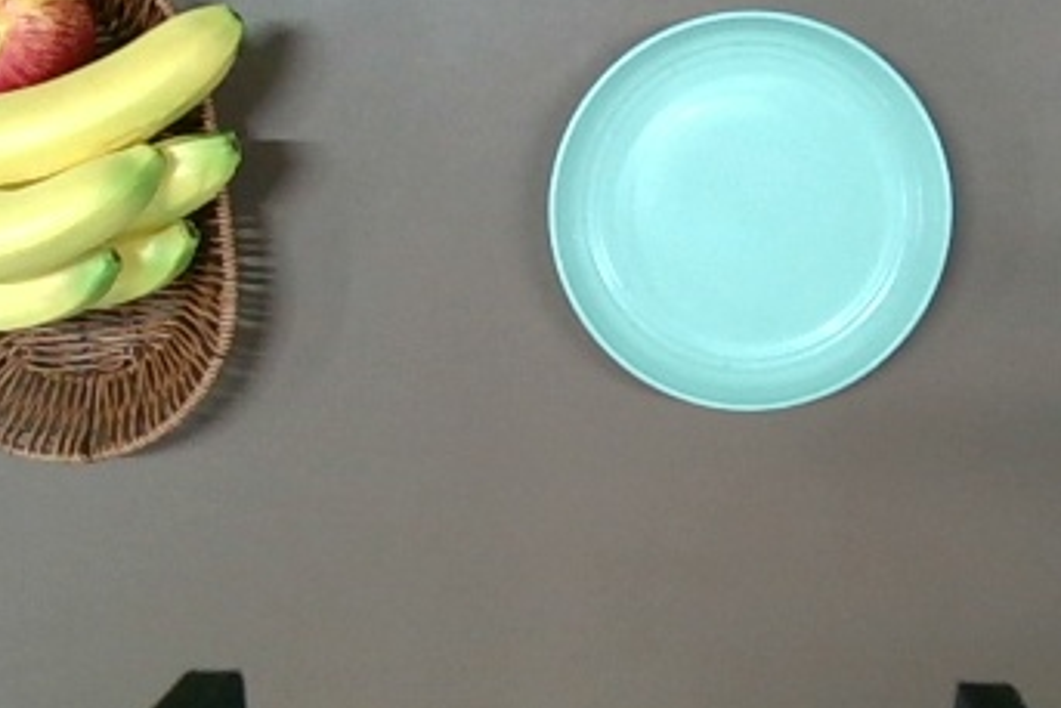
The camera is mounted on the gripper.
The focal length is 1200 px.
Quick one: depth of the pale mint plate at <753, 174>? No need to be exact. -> Around 61 centimetres
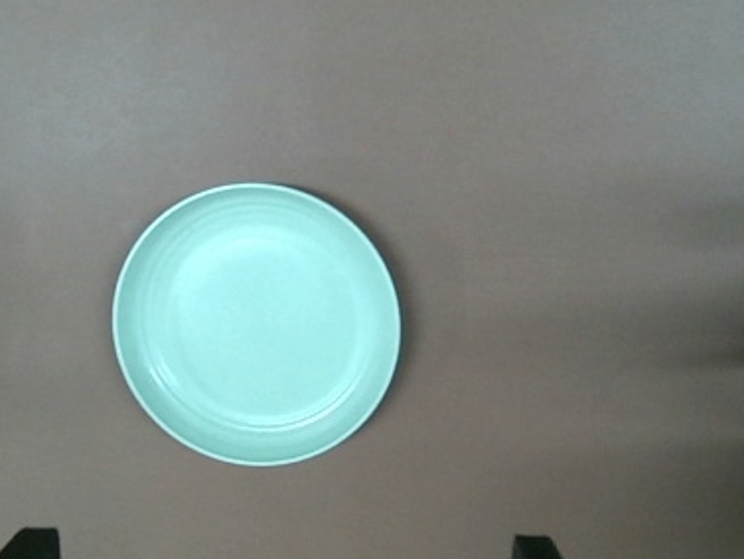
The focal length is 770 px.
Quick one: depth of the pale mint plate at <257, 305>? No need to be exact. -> Around 54 centimetres
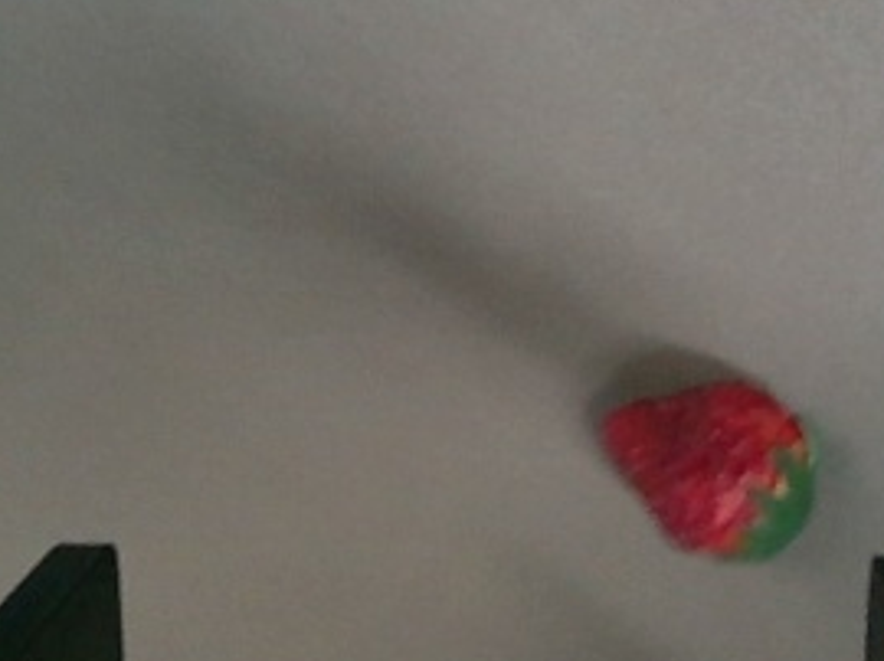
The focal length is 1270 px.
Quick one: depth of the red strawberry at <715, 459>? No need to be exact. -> Around 23 centimetres
